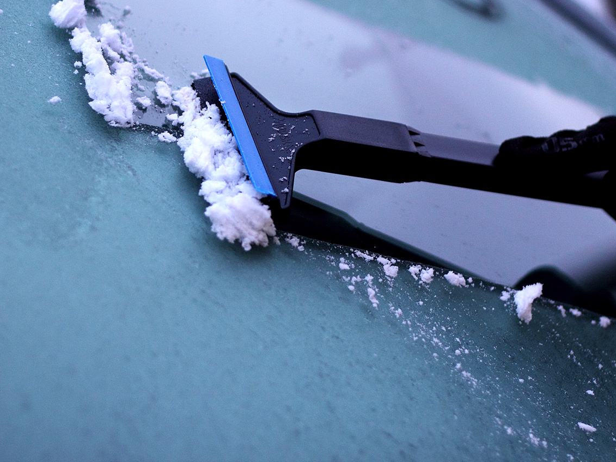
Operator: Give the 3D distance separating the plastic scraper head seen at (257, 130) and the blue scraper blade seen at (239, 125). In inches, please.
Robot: About 0.4 in apart.
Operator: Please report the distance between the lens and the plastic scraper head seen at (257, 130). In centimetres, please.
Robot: It's about 45.5 cm away.
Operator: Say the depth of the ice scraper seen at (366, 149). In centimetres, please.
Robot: 45.9 cm or so.
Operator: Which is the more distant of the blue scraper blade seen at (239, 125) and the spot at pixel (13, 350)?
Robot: The blue scraper blade seen at (239, 125), I'd say.
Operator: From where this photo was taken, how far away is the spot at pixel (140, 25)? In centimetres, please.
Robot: I'd say 51.8 cm.
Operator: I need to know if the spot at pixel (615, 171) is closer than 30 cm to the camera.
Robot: No.
